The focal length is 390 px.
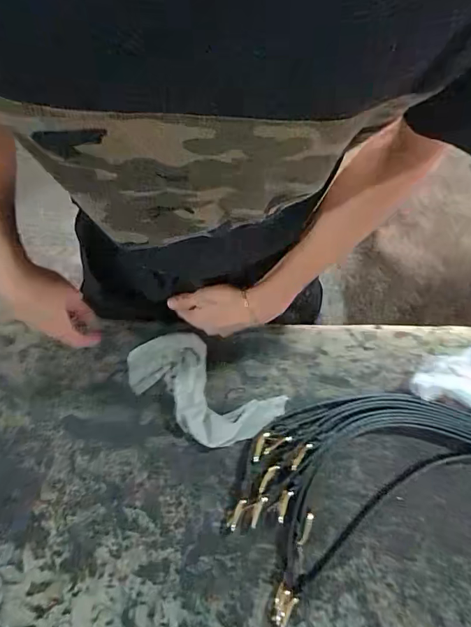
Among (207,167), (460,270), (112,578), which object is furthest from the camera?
(460,270)

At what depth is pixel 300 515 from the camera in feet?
1.650

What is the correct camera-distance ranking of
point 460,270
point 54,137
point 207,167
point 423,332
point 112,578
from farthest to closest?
1. point 460,270
2. point 423,332
3. point 112,578
4. point 207,167
5. point 54,137

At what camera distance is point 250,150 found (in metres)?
0.237

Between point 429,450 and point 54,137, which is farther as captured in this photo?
point 429,450

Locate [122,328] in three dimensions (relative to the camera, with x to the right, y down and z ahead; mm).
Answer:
(-166, 22, 580)

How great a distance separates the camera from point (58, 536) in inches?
20.44

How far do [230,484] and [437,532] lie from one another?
0.923 feet

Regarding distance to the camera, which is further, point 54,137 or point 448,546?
point 448,546

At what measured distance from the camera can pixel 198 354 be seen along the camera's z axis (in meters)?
0.537

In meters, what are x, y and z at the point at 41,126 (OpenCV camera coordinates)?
(-0.106, -0.102, 0.214)

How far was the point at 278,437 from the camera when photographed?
0.525 meters

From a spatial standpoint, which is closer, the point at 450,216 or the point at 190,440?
the point at 190,440

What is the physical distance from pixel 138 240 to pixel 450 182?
5.025ft

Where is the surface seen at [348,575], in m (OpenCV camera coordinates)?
(0.147, 0.342, 0.513)

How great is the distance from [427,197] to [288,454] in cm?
136.9

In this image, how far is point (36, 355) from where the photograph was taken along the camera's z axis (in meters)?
0.572

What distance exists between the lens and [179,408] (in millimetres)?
522

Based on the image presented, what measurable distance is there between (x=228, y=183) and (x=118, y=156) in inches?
2.99

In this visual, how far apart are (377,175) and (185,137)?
0.241 meters

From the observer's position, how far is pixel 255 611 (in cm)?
50.7

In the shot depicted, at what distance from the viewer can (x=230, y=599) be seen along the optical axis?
51.1 cm

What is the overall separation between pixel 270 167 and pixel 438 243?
4.849ft
